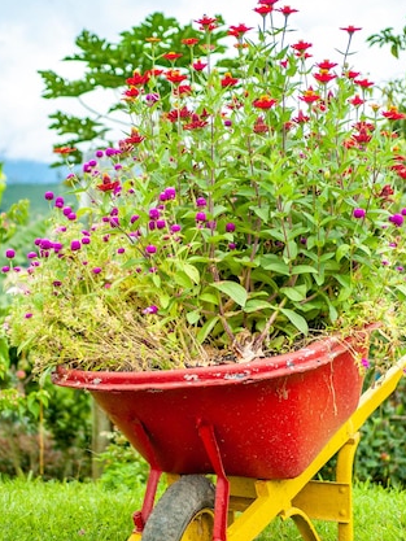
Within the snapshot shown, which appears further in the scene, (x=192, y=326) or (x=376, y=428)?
(x=376, y=428)

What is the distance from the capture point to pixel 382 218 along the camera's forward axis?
8.59 feet

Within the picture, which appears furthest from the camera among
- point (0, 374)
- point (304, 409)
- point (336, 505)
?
point (0, 374)

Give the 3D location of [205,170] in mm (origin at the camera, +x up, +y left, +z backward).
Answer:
(295, -8, -2630)

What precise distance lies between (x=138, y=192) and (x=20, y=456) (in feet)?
15.0

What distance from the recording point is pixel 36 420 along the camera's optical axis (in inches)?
254

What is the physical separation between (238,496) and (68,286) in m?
0.86

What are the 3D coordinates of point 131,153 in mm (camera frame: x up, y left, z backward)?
(351, 215, -2687)

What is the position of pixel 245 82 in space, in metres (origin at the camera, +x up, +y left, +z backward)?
(0.56, -0.13, -2.66)

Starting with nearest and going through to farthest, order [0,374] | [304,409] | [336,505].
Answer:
[304,409]
[336,505]
[0,374]

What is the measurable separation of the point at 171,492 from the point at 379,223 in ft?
3.20

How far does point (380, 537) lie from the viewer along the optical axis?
3.10 metres

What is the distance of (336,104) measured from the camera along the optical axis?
2.61 m

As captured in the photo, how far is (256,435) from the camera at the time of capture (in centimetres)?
236

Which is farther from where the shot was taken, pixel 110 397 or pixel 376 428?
pixel 376 428

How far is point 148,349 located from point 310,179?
0.67 m

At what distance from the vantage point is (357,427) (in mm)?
2995

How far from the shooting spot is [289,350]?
2.51 m

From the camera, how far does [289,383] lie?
231 cm

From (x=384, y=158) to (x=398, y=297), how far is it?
0.43 meters

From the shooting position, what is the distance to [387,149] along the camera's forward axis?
257cm

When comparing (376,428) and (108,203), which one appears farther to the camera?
(376,428)
